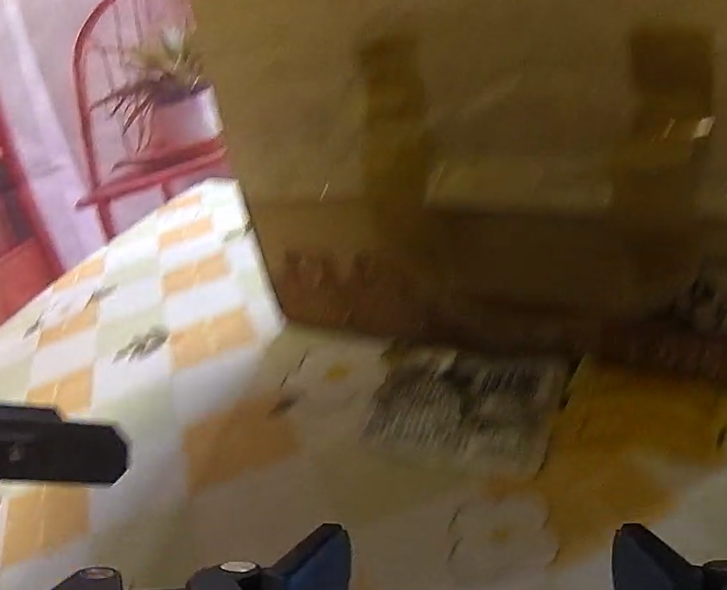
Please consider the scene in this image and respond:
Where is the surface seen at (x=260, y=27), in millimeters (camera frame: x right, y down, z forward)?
(-50, -121, 273)

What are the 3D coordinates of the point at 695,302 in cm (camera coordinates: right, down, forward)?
(12.7, 0.1, 22.6)

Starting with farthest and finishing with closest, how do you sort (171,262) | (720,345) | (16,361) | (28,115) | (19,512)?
1. (28,115)
2. (171,262)
3. (16,361)
4. (19,512)
5. (720,345)

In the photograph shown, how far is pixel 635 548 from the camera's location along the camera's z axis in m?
0.10

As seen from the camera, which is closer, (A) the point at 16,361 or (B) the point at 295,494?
(B) the point at 295,494

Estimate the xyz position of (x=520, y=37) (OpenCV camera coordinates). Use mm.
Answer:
(52, -92, 212)

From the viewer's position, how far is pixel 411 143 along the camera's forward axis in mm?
258

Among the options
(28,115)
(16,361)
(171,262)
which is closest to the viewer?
(16,361)

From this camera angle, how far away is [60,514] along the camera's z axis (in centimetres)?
28.0

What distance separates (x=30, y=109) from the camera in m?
0.93

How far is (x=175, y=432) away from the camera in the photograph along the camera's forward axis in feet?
1.03

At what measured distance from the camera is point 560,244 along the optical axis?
9.51 inches

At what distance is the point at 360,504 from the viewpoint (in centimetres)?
24.4

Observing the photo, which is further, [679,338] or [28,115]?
[28,115]

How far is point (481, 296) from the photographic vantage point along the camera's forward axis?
277 mm

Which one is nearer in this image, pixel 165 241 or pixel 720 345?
pixel 720 345

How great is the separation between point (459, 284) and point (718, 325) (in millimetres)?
111

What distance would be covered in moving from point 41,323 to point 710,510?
19.43 inches

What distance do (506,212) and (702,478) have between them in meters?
0.13

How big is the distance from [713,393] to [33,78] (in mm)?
1056

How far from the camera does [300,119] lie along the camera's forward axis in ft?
0.94

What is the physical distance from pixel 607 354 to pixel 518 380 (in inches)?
1.59

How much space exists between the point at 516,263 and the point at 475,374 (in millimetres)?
59
